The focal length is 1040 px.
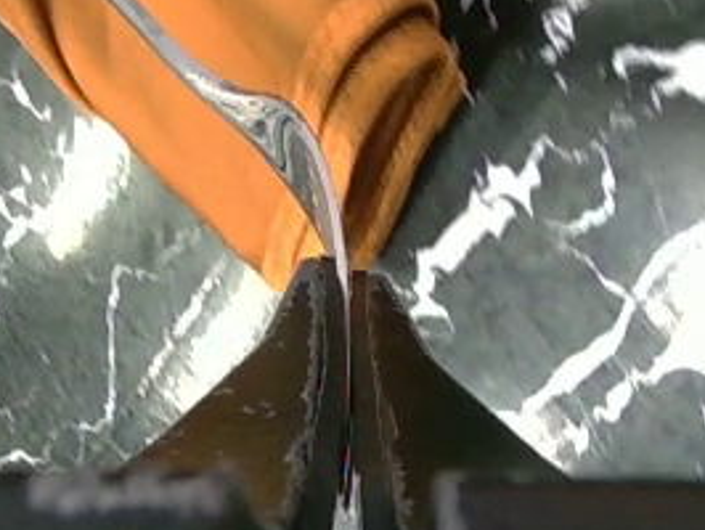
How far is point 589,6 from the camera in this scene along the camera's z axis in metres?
0.181

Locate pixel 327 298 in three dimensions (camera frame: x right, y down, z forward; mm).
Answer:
(-3, 4, 132)

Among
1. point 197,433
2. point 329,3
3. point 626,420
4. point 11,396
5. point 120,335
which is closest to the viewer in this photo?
point 197,433

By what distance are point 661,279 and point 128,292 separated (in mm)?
158

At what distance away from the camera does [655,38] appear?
176mm

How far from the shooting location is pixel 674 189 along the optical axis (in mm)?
185

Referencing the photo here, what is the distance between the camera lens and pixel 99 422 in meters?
0.330

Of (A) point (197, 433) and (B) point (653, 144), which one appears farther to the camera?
(B) point (653, 144)

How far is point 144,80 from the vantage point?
23.3 cm

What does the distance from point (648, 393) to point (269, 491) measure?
0.144m

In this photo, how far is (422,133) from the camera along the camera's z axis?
19.8 centimetres

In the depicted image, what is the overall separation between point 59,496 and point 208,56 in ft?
0.627

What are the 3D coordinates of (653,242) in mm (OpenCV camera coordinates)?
(55, -4, 191)

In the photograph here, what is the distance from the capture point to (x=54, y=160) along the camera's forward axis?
0.294m

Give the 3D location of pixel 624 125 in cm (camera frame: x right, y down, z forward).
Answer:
(4.9, -2.5, 18.6)

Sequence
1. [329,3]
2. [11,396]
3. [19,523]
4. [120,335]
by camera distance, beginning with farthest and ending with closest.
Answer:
[11,396]
[120,335]
[329,3]
[19,523]

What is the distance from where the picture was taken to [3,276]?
0.334m

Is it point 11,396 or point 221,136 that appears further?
point 11,396

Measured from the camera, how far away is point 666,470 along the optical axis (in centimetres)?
20.9

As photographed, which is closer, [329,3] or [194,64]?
[329,3]

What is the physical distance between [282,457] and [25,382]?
286 millimetres

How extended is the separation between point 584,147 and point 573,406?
0.056 meters
